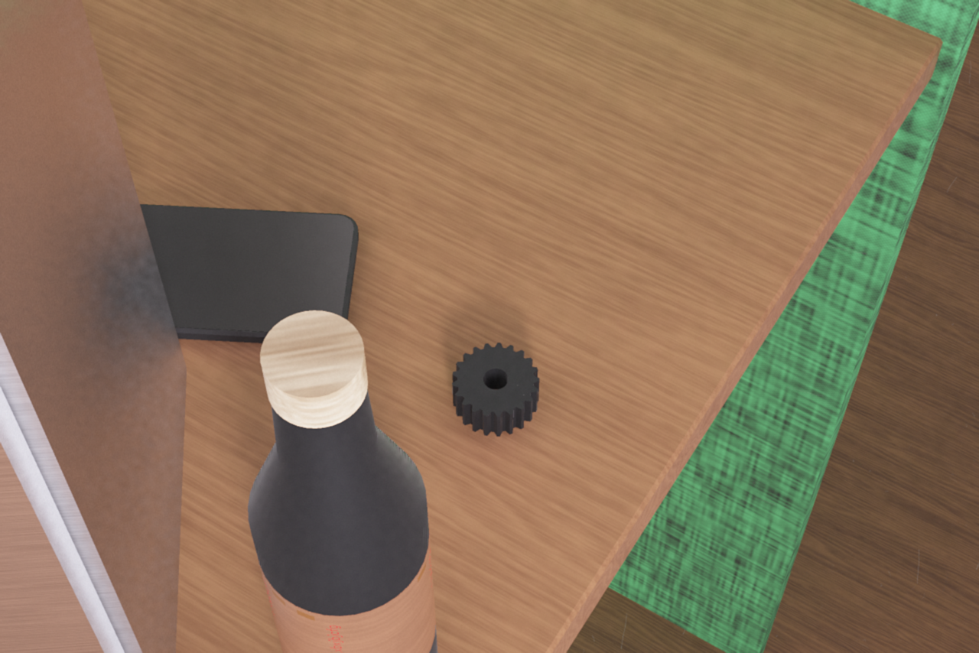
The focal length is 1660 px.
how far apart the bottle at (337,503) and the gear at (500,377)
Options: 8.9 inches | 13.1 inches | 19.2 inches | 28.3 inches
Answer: 8.9 inches
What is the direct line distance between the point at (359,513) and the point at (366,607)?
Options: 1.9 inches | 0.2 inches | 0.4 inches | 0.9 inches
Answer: 1.9 inches
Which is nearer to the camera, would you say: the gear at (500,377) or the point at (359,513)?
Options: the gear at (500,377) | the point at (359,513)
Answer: the point at (359,513)
